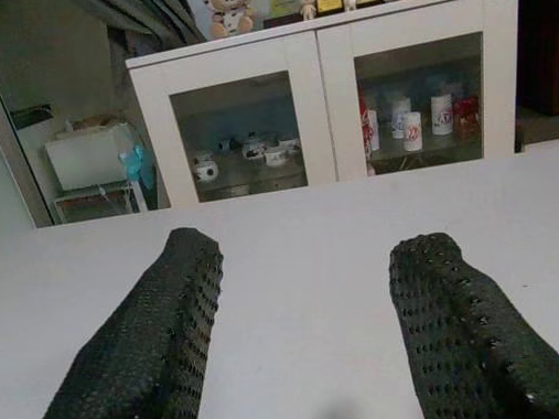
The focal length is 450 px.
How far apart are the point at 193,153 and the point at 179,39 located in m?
0.331

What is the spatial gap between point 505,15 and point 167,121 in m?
0.665

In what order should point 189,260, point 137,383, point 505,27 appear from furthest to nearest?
point 505,27 → point 189,260 → point 137,383

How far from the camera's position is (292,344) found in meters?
0.268

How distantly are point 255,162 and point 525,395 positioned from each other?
0.956m

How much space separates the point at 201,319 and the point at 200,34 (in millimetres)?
1110

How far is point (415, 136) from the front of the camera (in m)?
0.937

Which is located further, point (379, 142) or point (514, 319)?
point (379, 142)

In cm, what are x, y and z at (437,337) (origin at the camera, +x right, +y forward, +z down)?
(2.8, 8.0, 2.3)

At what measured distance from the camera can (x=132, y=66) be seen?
33.70 inches

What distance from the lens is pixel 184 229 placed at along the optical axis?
97 mm

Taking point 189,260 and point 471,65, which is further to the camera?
point 471,65

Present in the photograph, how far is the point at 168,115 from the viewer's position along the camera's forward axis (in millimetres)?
886

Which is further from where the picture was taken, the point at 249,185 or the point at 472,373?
the point at 249,185

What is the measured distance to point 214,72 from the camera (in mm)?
862

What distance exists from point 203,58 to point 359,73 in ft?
1.008

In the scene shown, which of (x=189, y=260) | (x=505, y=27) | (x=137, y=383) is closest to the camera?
(x=137, y=383)

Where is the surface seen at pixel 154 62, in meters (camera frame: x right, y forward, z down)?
(-0.238, 0.854, -0.281)

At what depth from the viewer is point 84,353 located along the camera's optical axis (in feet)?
0.210

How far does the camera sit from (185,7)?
106.9 cm

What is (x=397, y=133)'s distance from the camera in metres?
0.958

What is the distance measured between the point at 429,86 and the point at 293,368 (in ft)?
2.715

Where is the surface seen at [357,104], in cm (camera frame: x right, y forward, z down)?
(15.4, 88.5, -20.8)
